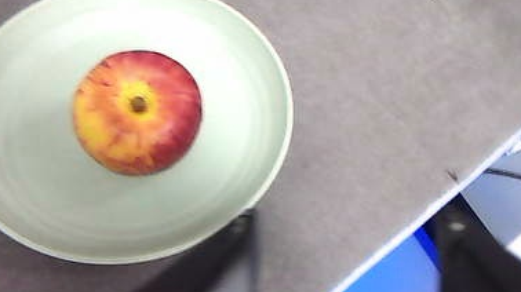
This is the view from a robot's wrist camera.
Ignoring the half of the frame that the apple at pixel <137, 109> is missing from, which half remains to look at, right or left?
left
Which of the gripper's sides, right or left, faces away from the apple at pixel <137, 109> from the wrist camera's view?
right
